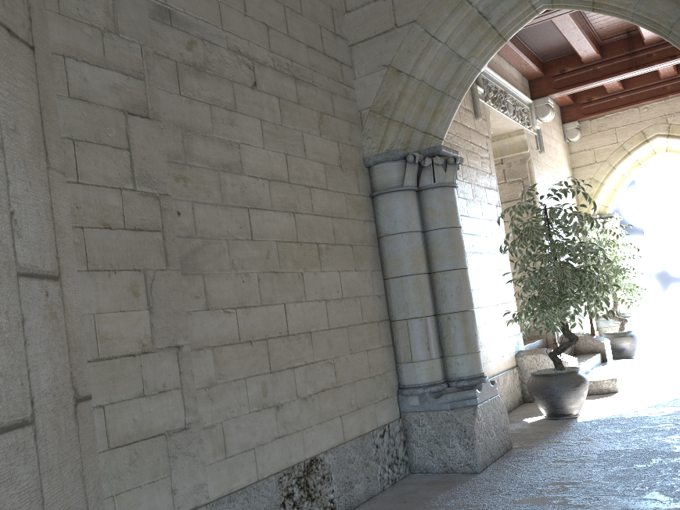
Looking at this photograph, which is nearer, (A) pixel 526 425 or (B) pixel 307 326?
(B) pixel 307 326

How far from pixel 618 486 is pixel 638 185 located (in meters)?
8.25

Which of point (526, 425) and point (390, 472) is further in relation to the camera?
point (526, 425)

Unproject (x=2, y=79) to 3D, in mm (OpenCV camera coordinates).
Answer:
(-869, -452, 1781)

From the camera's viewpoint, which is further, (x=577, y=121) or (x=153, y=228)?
(x=577, y=121)

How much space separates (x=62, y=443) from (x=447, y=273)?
2421mm

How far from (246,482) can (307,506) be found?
1.30 feet

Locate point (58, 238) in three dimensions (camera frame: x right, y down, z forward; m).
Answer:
(-0.81, -0.05, 1.97)

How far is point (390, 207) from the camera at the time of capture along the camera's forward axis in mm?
3768

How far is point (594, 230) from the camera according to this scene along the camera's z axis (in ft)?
26.8

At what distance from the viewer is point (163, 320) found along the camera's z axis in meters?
2.34

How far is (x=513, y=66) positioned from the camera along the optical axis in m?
7.15

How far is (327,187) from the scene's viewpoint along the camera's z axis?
11.4 feet

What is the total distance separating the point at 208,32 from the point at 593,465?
2.67 meters

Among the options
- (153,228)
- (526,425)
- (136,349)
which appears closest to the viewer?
(136,349)

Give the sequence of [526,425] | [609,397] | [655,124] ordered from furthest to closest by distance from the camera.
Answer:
1. [655,124]
2. [609,397]
3. [526,425]

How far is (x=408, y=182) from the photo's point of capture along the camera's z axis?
379 centimetres

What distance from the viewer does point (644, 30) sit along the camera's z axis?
261 inches

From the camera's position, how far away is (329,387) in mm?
3166

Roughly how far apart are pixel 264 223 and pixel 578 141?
698cm

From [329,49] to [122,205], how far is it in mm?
1856

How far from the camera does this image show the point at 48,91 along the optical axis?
2058mm

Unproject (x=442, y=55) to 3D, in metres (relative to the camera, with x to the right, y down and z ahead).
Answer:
(0.54, -1.06, 3.74)
